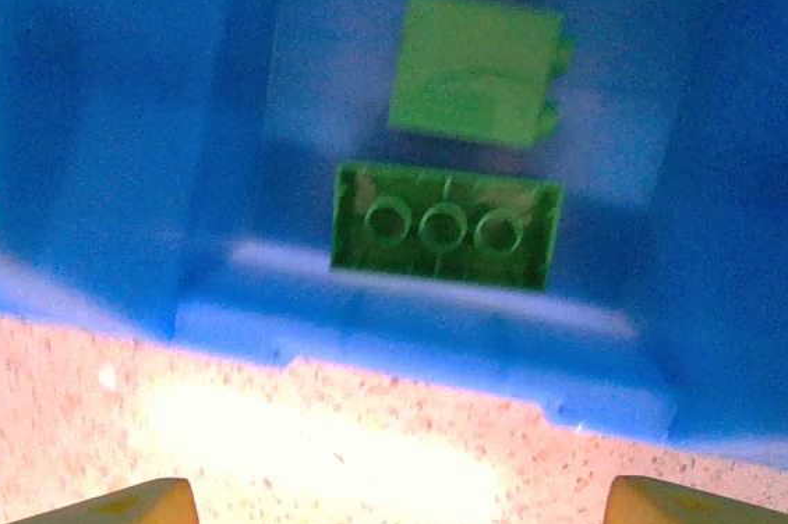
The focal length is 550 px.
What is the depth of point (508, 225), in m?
0.16
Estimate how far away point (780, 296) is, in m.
0.11
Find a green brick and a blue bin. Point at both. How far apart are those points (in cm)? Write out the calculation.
Green brick: pixel (409, 220), depth ~ 15.7 cm
Blue bin: pixel (170, 112), depth ~ 11.9 cm
Difference in the image plane ~ 5.6 cm
Depth difference = 15.7 - 11.9 = 3.8 cm
Straight-line distance = sqrt(difference in the image plane**2 + depth difference**2) = sqrt(5.6**2 + 3.8**2) = 6.8 cm
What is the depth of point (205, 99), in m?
0.13
